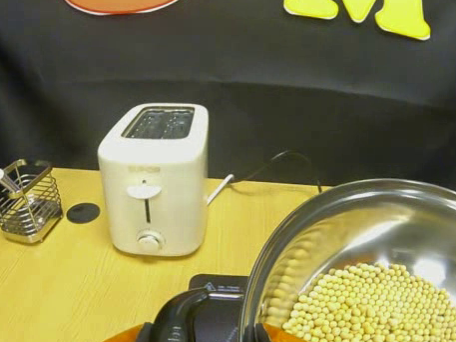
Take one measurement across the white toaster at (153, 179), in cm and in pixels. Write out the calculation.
Actual size: about 11.0 cm
Edges: (102, 178), (205, 180)
Size in pixels = sqrt((205 - 102)^2 + (180 - 178)^2) = 103 px
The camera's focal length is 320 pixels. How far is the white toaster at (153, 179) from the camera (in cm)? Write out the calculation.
Depth = focal length * actual size / size in pixels = 320 * 11.0 / 103 = 34.2 cm
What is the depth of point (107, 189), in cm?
33.5
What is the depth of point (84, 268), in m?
0.35
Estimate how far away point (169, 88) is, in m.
0.57
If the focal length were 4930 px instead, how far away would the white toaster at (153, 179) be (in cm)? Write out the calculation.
Depth = focal length * actual size / size in pixels = 4930 * 11.0 / 103 = 526.5 cm
